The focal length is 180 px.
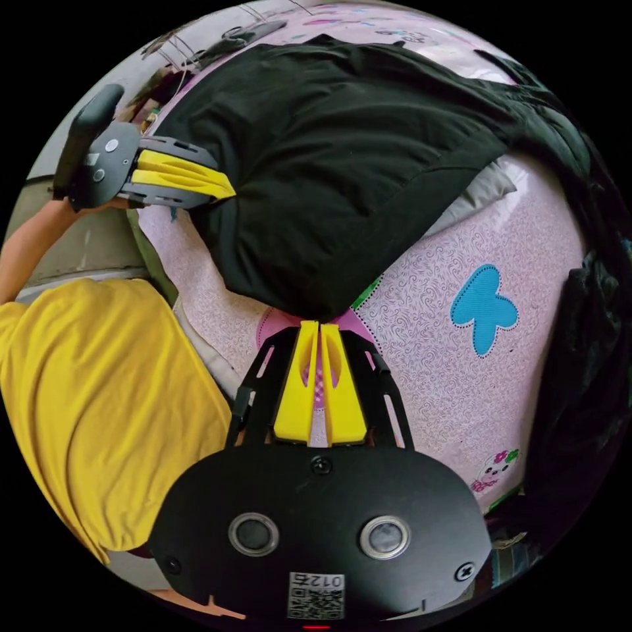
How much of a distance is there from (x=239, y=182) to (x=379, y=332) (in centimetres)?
25.9

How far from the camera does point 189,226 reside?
273 millimetres

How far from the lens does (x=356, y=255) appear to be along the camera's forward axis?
5.74 inches

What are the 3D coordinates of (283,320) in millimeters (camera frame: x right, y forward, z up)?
(-46, 242, 3)

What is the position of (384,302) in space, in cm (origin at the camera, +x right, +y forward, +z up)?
(7.3, 19.4, 2.2)

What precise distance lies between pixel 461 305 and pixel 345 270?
0.473 ft

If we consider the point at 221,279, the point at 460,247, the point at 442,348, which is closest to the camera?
the point at 460,247

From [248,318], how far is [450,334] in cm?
27.1

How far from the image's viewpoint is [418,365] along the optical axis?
20.3cm

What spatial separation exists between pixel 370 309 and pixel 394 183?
129 millimetres

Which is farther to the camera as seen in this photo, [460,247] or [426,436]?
[426,436]

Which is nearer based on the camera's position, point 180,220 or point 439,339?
point 439,339

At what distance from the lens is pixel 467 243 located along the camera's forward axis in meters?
0.154

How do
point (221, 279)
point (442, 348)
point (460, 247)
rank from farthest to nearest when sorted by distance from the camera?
point (221, 279)
point (442, 348)
point (460, 247)

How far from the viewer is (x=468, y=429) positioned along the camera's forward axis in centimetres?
19.9

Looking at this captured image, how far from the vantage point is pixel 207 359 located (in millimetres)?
297

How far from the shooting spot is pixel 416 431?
222 mm

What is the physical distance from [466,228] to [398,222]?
10.9cm

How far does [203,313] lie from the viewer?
0.277 meters

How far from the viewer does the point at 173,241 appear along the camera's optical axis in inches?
11.51

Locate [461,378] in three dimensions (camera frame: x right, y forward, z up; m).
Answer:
(0.193, 0.194, -0.075)

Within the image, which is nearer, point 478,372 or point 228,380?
point 478,372

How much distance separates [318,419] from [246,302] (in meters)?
0.200
